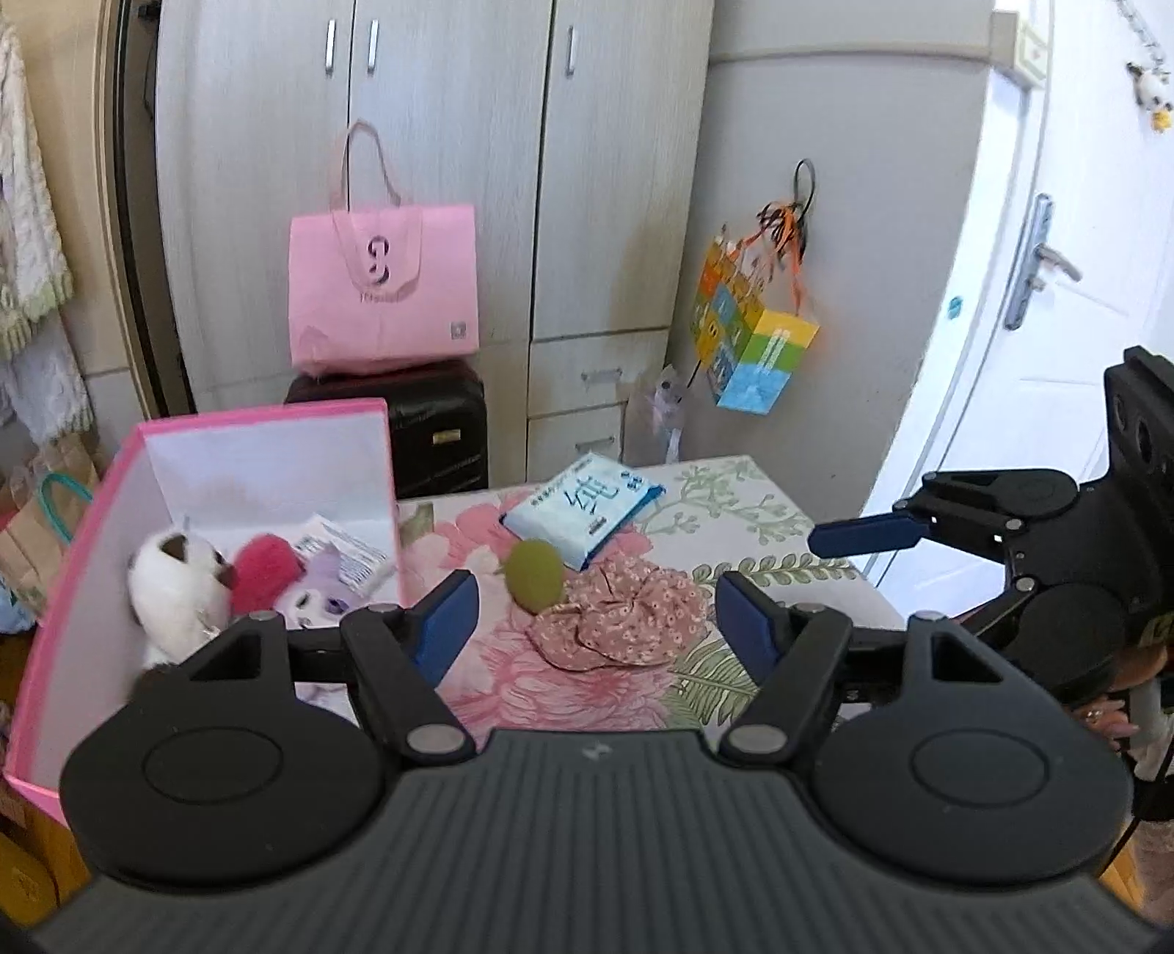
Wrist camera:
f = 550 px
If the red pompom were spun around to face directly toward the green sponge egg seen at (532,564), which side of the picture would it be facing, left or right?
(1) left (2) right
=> (2)
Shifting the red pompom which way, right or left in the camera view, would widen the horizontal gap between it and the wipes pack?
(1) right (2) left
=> (2)
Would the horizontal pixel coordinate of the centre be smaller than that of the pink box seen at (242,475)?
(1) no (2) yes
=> (1)
